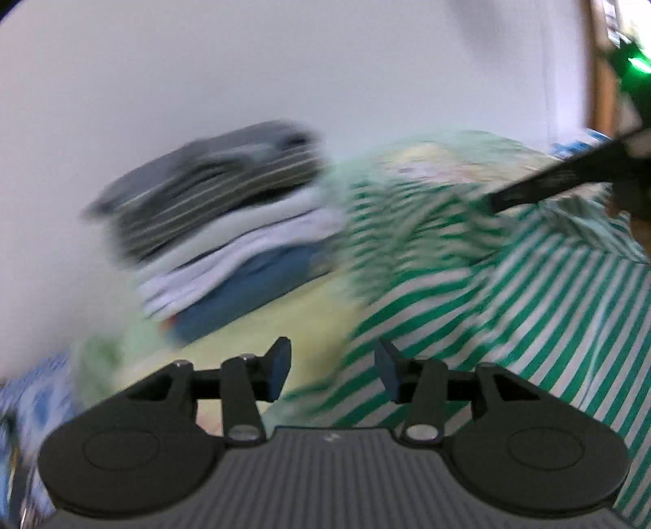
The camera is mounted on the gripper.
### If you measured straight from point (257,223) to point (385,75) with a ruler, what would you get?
40.8 centimetres

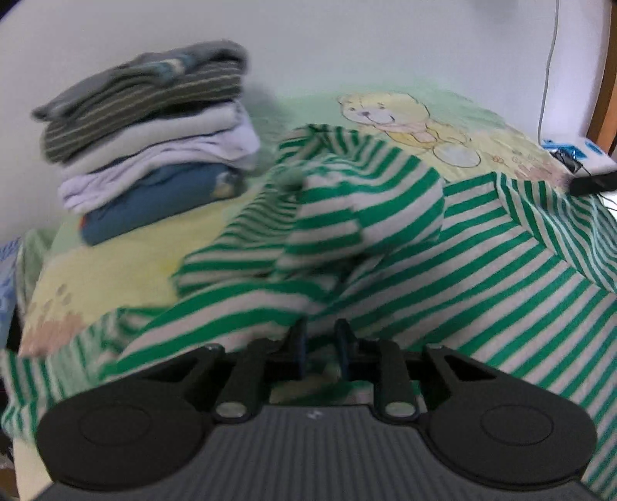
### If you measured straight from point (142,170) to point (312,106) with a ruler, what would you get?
30.6 centimetres

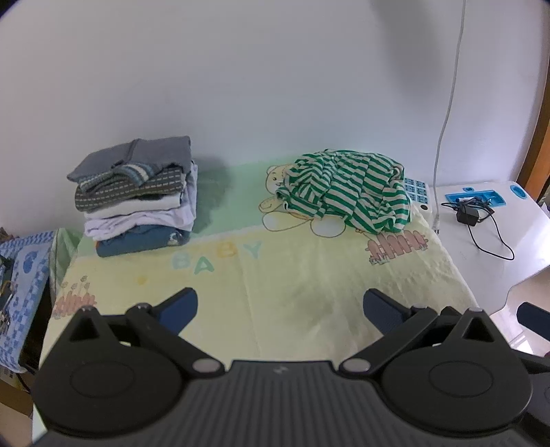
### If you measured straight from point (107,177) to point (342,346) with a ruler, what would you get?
45.5 centimetres

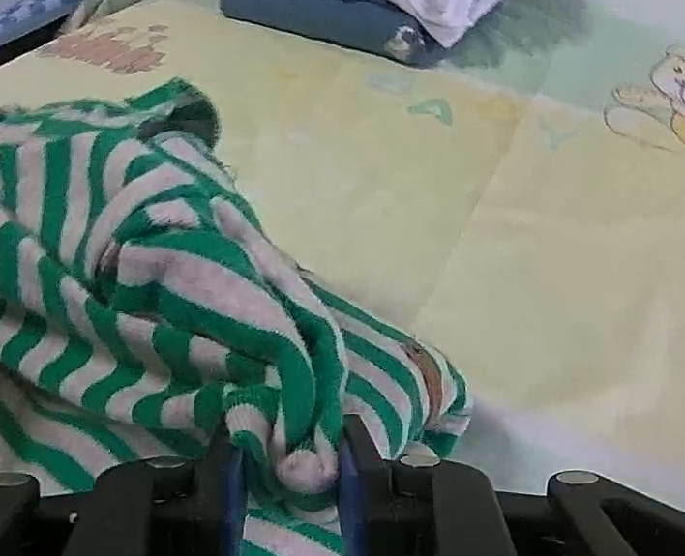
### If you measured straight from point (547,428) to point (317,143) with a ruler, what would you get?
24.9 centimetres

